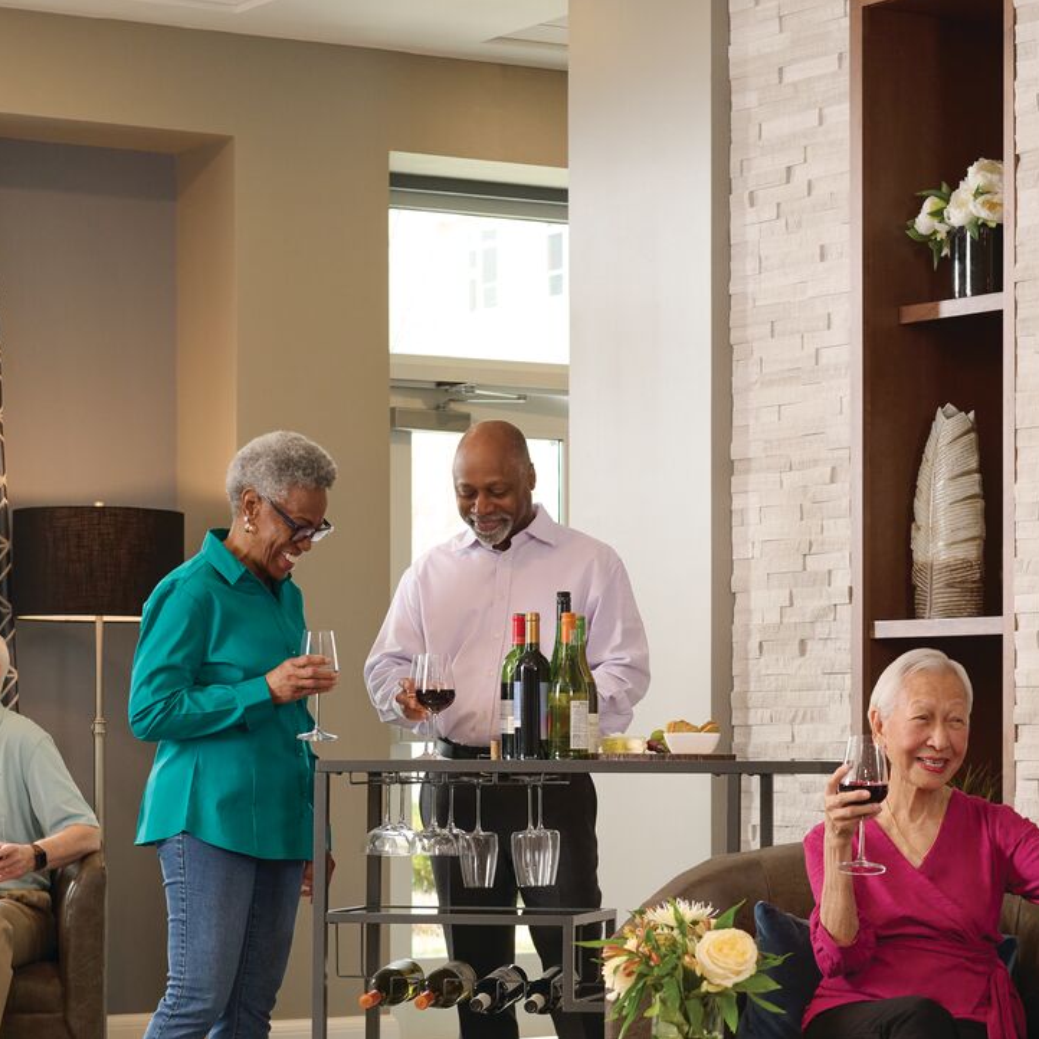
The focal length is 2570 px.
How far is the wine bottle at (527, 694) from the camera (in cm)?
507.8
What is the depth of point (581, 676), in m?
5.160
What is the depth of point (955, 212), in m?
5.711
